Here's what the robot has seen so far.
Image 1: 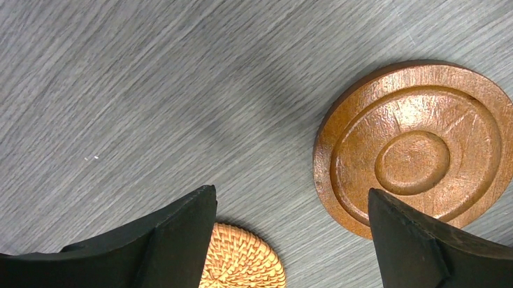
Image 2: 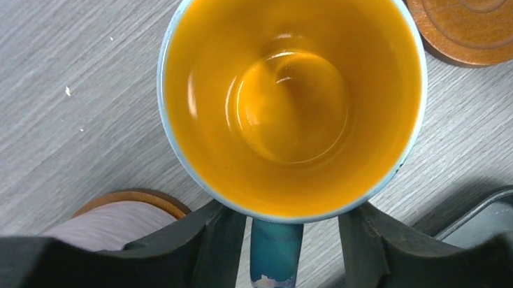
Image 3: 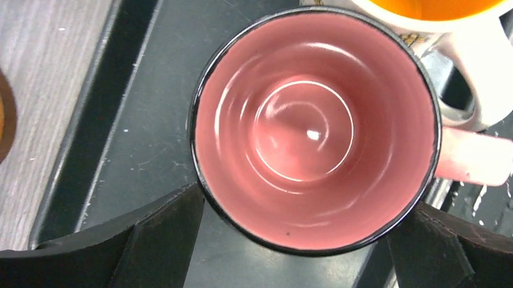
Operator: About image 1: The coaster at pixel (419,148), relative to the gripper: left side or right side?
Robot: Right
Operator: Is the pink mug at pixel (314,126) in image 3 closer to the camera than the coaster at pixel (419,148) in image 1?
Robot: Yes
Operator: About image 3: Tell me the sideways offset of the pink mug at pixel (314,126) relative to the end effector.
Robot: Right by 0.4 inches
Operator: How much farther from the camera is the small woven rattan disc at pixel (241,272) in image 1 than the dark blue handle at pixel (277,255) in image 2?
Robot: 3.9 inches
